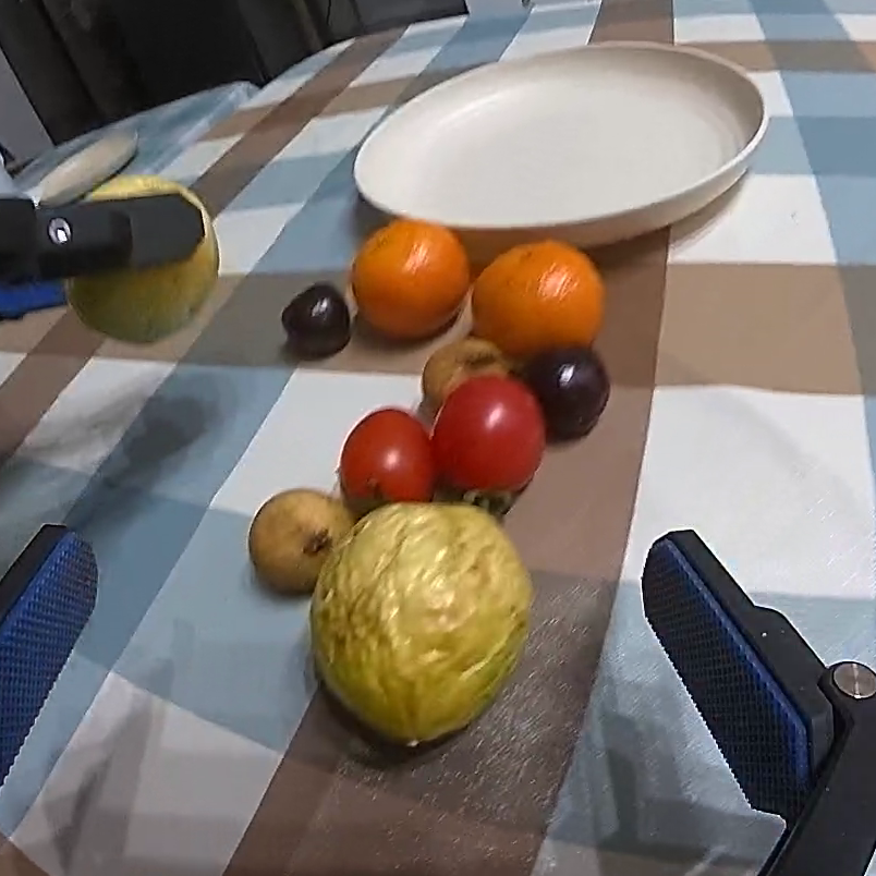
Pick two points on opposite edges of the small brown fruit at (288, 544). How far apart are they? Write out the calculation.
Real size ≈ 2.9 cm
Endpoints: (263, 585), (323, 491)
Apparent size = √((323 − 263)² + (585 − 491)²) = 112 px
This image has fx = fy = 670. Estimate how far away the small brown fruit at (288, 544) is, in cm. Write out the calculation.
Depth = focal length × real size ÷ apparent size = 670 × 2.9 ÷ 112 = 17.3 cm
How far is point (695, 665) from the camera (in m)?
0.087
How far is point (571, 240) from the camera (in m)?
0.223
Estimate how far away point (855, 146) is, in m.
0.238
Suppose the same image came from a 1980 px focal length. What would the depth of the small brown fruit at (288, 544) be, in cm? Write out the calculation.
Depth = focal length × real size ÷ apparent size = 1980 × 2.9 ÷ 112 = 51.3 cm
